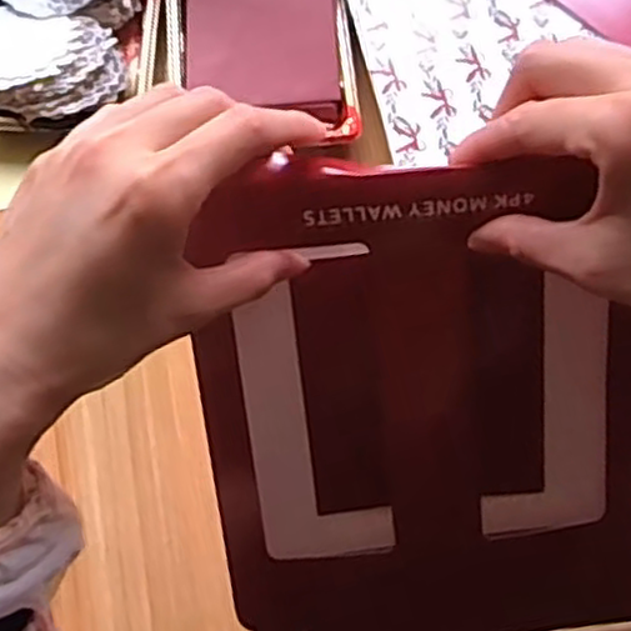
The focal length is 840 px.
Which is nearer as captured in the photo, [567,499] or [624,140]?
[624,140]

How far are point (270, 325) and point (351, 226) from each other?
6.0 cm

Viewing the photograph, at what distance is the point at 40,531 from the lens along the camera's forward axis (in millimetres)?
306

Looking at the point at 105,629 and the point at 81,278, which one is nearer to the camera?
the point at 81,278

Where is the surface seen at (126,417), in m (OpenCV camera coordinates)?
(-0.103, 0.056, 0.469)

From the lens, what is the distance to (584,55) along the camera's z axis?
0.28m

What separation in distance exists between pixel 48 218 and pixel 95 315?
37 mm

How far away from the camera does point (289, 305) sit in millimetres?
364

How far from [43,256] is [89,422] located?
0.21 meters

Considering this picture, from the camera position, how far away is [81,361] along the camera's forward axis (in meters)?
0.29

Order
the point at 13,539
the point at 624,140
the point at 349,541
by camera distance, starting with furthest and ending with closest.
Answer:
the point at 349,541, the point at 13,539, the point at 624,140

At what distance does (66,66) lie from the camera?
0.50 metres

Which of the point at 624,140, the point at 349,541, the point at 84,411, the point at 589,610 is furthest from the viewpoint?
the point at 84,411

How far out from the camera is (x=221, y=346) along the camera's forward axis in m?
0.35

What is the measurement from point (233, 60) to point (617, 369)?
0.997 ft

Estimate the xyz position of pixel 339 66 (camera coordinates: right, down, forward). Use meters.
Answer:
(0.015, -0.155, 0.516)

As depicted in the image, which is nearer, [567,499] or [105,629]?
[567,499]

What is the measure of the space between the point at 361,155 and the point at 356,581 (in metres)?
0.25

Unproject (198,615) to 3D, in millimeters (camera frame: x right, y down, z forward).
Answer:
(-59, 151, 436)

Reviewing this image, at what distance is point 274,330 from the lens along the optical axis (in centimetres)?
36.3

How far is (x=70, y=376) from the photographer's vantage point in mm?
288

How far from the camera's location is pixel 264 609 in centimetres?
42.0

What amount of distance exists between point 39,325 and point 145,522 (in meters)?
0.20
